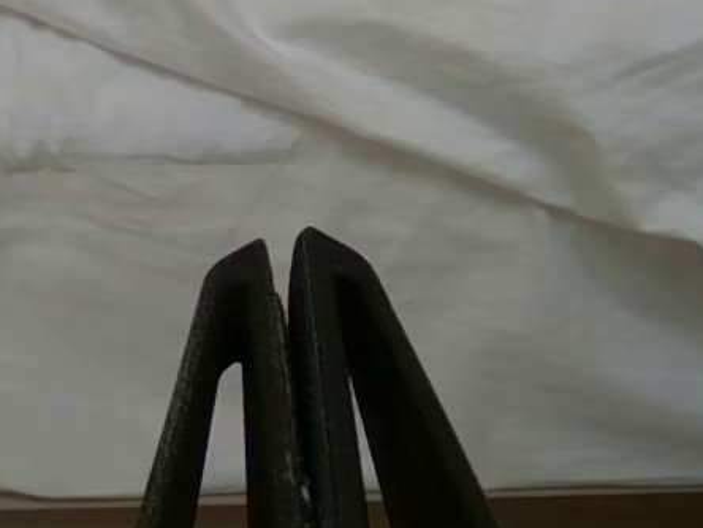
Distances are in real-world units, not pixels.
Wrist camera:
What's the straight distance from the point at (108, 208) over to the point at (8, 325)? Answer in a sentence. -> They're about 86mm apart.
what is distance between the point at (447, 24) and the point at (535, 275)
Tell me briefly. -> 136mm
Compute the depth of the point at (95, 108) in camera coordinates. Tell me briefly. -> About 490mm.
